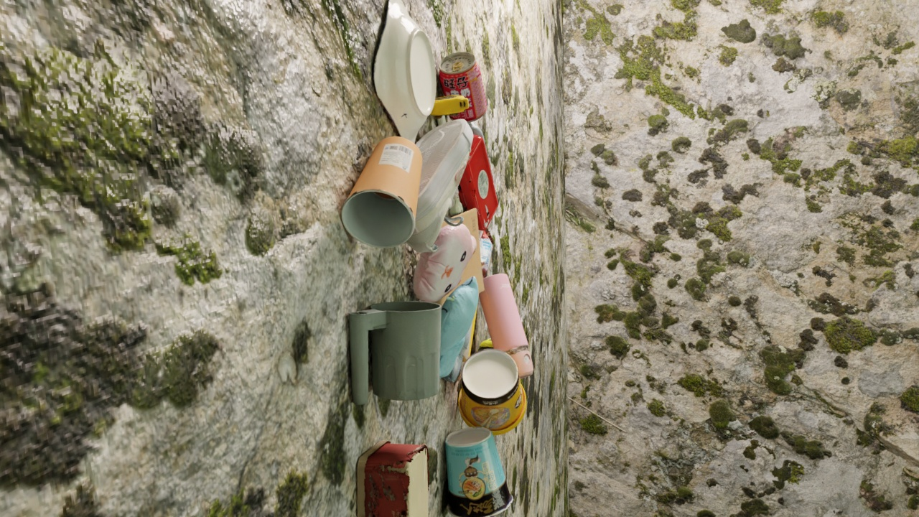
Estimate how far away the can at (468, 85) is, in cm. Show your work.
Edges: (453, 52), (473, 121)
True size across the line of sight: about 11.4 cm
Apparent size = sqrt((473 - 453)^2 + (121 - 52)^2) = 72 px
Focal length: about 660 px
Distance from the camera = focal length * true size / apparent size = 660 * 11.4 / 72 = 104.5 cm
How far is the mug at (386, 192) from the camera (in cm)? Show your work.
Edges: (390, 137), (376, 247)
True size across the line of sight: about 12.4 cm
Apparent size = sqrt((390 - 376)^2 + (247 - 137)^2) = 111 px
Distance from the camera = focal length * true size / apparent size = 660 * 12.4 / 111 = 73.7 cm
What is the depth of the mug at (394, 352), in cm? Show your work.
Edges: (395, 302), (395, 400)
True size across the line of sight: about 11.3 cm
Apparent size = 400 - 302 = 98 px
Distance from the camera = focal length * true size / apparent size = 660 * 11.3 / 98 = 76.1 cm
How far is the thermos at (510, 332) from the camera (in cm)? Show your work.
Edges: (492, 274), (522, 378)
True size across the line of sight: about 20.4 cm
Apparent size = sqrt((522 - 492)^2 + (378 - 274)^2) = 108 px
Distance from the camera = focal length * true size / apparent size = 660 * 20.4 / 108 = 124.7 cm
